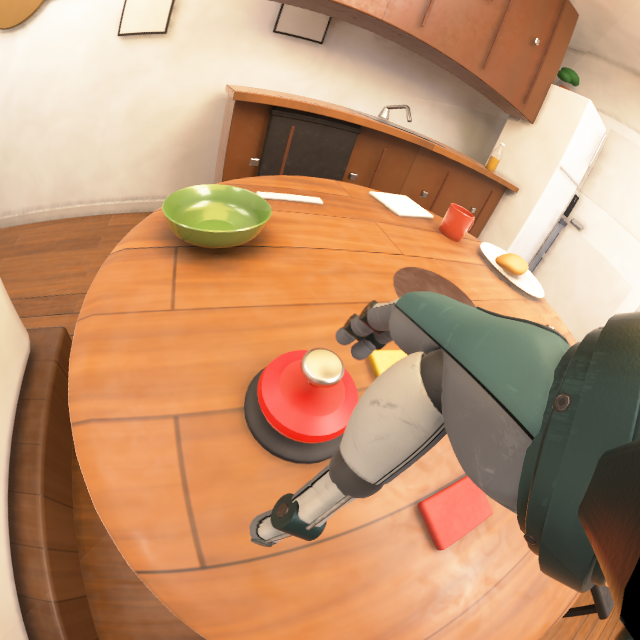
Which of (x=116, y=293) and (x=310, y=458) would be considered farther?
(x=116, y=293)

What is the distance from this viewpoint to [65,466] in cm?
55.9

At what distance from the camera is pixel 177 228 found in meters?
0.367

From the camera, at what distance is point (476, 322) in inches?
2.98

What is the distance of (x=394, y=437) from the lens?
0.080m

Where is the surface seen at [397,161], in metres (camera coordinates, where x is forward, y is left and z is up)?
(1.367, -0.414, 0.848)

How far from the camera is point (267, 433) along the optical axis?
245 mm

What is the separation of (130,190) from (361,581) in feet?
7.483

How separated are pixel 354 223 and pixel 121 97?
179.7cm

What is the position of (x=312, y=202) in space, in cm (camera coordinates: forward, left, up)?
(64.7, 1.8, 27.5)

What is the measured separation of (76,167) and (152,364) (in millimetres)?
2095

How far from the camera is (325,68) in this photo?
1.427 meters

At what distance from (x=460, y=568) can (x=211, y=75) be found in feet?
7.199

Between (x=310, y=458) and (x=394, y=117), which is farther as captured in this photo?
(x=394, y=117)

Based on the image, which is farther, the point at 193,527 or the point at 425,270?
the point at 425,270

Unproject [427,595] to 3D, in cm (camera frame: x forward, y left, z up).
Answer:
(16.9, -9.9, -25.3)

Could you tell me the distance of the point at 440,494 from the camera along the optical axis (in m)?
0.239

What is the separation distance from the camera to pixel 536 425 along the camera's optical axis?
0.145 ft

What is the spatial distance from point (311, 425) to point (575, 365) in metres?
0.211

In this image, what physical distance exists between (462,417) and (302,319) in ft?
1.047

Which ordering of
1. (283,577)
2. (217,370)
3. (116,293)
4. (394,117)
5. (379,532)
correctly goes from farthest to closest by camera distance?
(394,117), (116,293), (217,370), (379,532), (283,577)

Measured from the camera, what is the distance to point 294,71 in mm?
1396

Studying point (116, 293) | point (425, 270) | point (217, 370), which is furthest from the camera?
point (425, 270)
